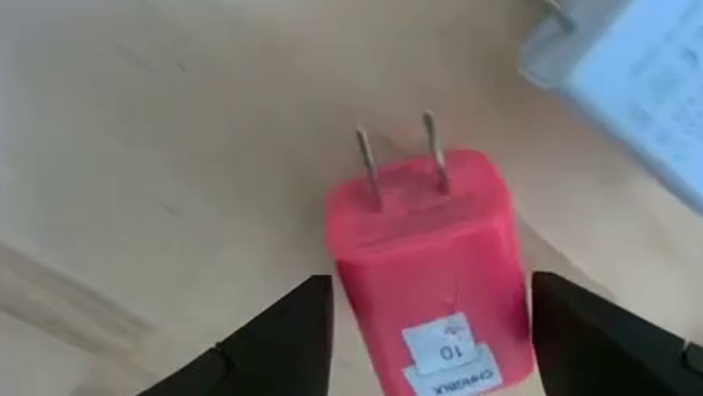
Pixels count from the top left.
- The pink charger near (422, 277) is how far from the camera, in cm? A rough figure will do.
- 10 cm
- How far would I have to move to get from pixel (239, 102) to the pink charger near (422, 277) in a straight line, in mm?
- 51 mm
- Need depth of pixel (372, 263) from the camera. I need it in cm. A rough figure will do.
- 10 cm
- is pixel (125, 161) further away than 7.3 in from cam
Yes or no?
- No
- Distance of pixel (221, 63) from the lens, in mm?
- 112 mm
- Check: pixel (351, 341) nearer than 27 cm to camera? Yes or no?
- Yes
